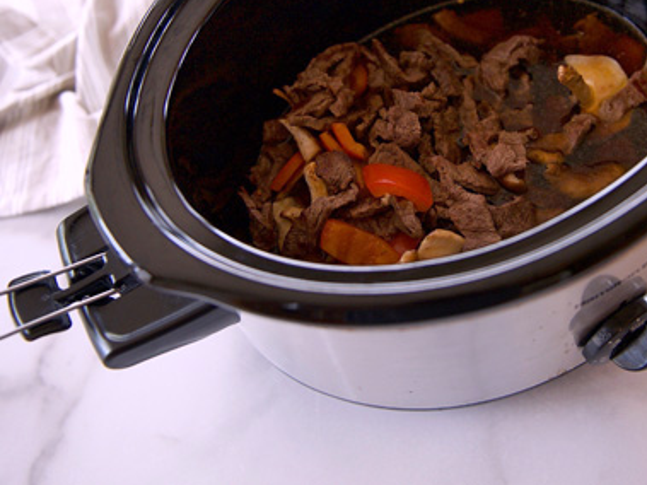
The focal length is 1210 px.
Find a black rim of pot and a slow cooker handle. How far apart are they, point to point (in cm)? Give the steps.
Black rim of pot: at (507, 263), depth ≈ 53.3 cm
Slow cooker handle: at (108, 301), depth ≈ 57.5 cm
Difference across the image ≈ 18.7 cm
Depth difference = 57.5 - 53.3 = 4.2 cm
Total distance = sqrt(difference across the image^2 + depth difference^2) = sqrt(18.7^2 + 4.2^2) = 19.2 cm
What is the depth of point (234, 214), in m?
0.703
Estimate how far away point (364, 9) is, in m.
0.764
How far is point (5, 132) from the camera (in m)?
0.824
